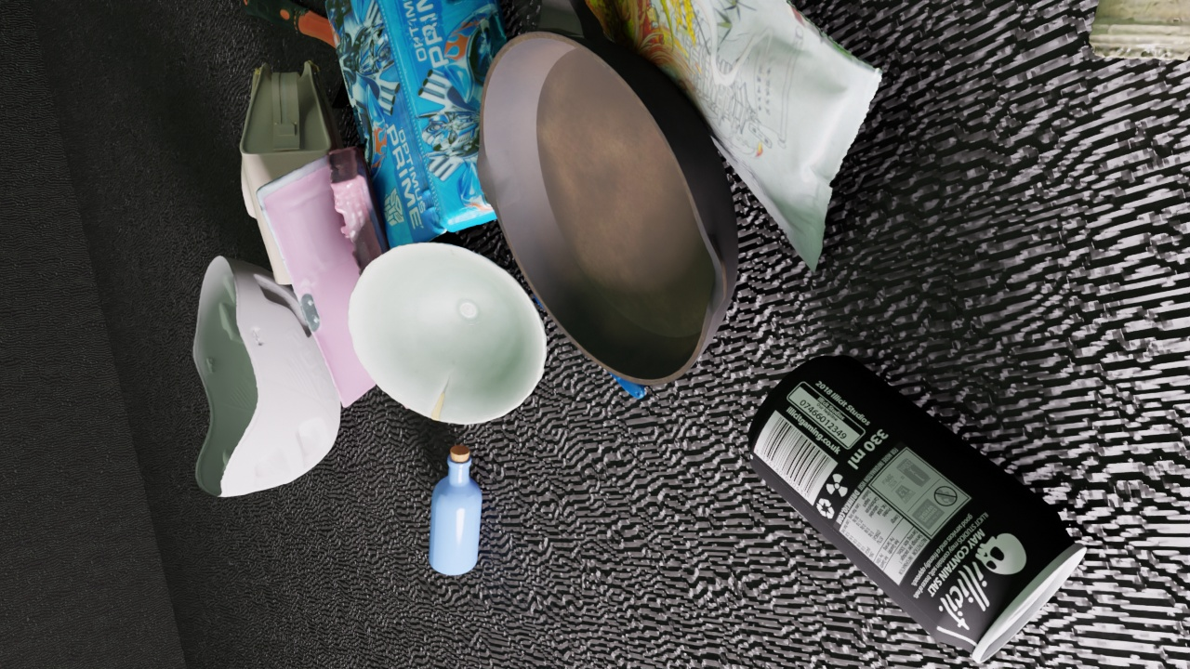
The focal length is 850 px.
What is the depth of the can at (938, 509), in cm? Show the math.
Opposite edges: (782, 379), (1036, 613)
True size: about 16.9 cm
Apparent size = sqrt((1036 - 782)^2 + (613 - 379)^2) = 345 px
Distance from the camera = focal length * true size / apparent size = 850 * 16.9 / 345 = 41.6 cm
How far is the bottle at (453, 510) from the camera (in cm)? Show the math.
Opposite edges: (460, 444), (452, 575)
True size: about 12.7 cm
Apparent size = sqrt((460 - 452)^2 + (575 - 444)^2) = 131 px
Distance from the camera = focal length * true size / apparent size = 850 * 12.7 / 131 = 82.4 cm
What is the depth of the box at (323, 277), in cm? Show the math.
Opposite edges: (288, 173), (374, 386)
True size: about 20.8 cm
Apparent size = sqrt((374 - 288)^2 + (386 - 173)^2) = 230 px
Distance from the camera = focal length * true size / apparent size = 850 * 20.8 / 230 = 76.9 cm
